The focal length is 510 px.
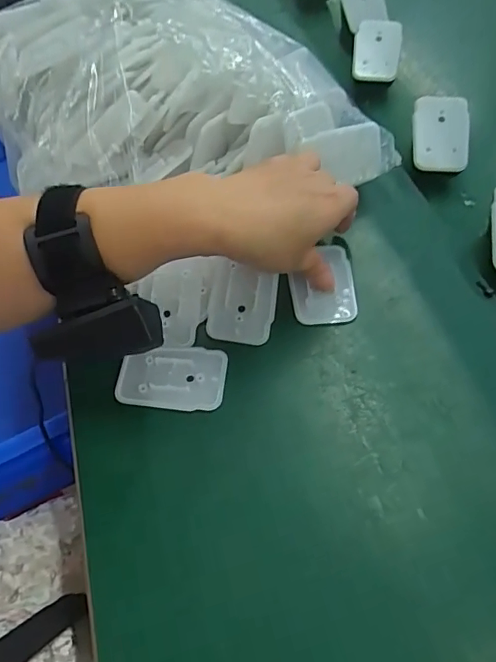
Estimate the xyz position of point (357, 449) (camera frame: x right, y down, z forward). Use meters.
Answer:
(0.064, 0.069, 0.296)

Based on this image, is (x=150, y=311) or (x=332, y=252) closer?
(x=150, y=311)

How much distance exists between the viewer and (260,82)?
0.345m

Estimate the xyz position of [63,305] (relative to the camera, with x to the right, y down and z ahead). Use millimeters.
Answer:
(-104, -14, 284)

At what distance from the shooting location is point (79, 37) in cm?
39.4

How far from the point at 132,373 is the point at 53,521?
0.578 feet

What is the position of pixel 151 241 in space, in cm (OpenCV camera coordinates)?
(-5.2, -4.8, 27.1)

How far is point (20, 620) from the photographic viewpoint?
324mm

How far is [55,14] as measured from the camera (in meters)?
0.411

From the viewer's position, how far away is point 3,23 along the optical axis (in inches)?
16.34

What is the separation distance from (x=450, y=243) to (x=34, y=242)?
0.942 ft

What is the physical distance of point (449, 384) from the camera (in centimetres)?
31.0

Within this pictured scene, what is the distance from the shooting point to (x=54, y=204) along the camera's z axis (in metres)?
0.285

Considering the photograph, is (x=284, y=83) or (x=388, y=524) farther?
(x=284, y=83)

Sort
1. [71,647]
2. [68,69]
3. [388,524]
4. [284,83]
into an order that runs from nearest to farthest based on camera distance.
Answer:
[388,524]
[71,647]
[284,83]
[68,69]

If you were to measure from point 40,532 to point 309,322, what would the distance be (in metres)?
0.279

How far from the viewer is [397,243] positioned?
0.377 metres

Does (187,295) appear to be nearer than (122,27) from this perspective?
Yes

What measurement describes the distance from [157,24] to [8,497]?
17.31 inches

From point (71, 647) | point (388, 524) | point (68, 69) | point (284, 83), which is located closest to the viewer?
point (388, 524)

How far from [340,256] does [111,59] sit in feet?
0.718

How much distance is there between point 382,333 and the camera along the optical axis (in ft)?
1.110

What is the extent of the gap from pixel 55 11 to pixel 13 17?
0.035 metres
